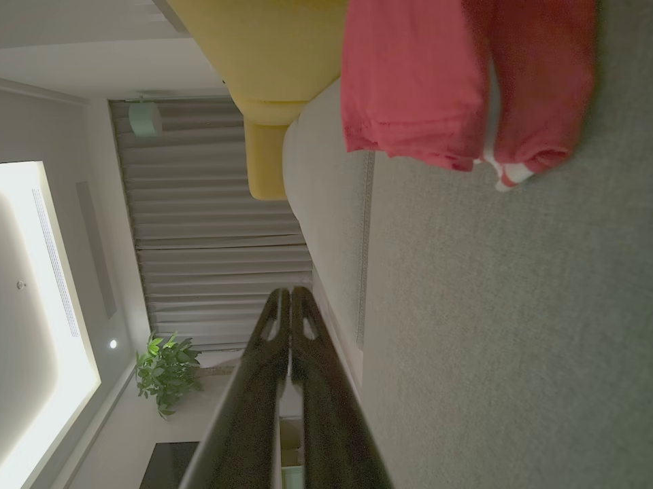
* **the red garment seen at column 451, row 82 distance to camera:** 14 cm
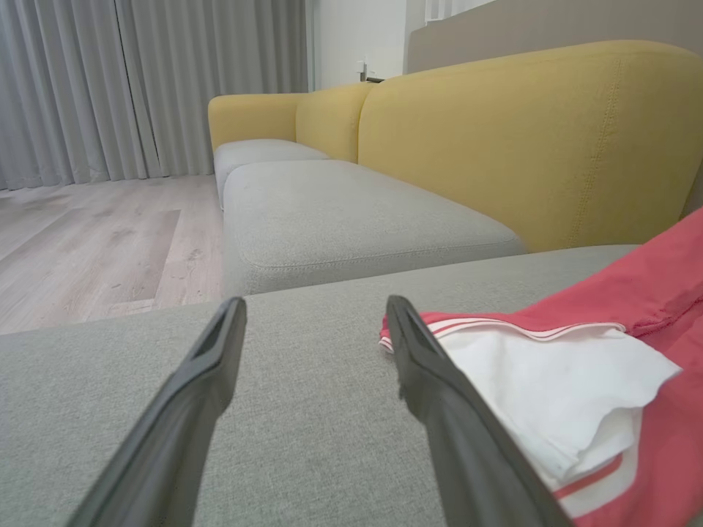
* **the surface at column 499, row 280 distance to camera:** 41 cm
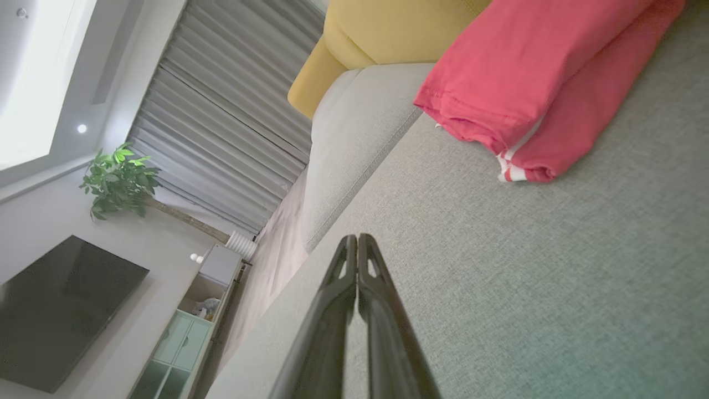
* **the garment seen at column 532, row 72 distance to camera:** 16 cm
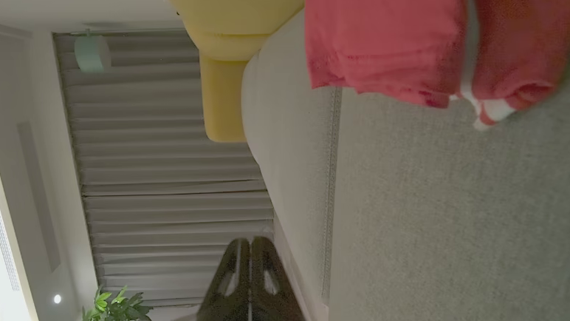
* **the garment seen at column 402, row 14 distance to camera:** 16 cm
